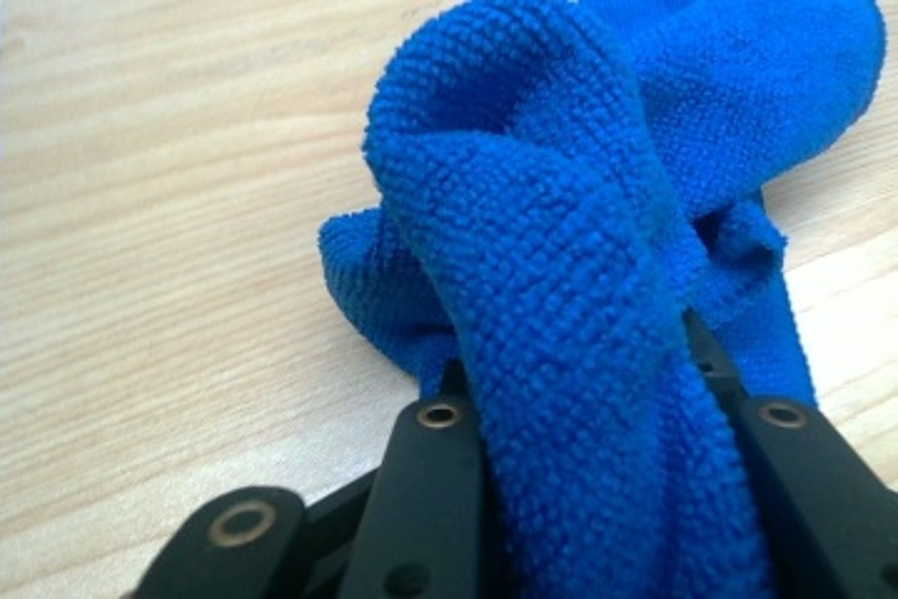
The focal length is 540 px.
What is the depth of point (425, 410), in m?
0.078
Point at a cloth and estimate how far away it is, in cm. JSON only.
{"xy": [582, 310], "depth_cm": 6.7}
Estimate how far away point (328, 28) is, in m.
0.181
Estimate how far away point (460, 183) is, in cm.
7.1
